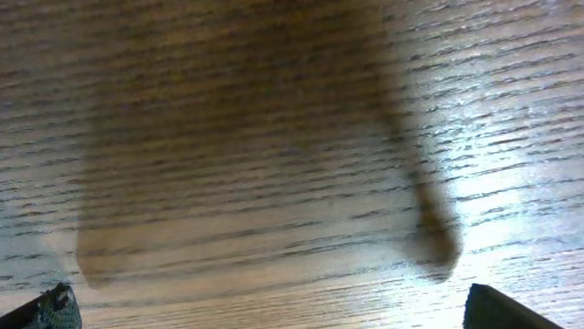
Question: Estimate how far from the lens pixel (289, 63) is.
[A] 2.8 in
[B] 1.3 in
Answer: A

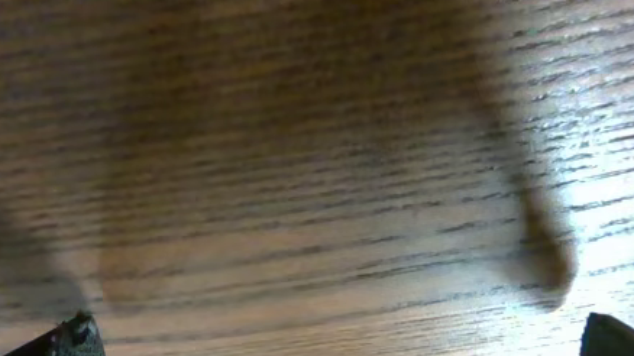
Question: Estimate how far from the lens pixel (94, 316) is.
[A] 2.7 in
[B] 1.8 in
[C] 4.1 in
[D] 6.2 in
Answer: C

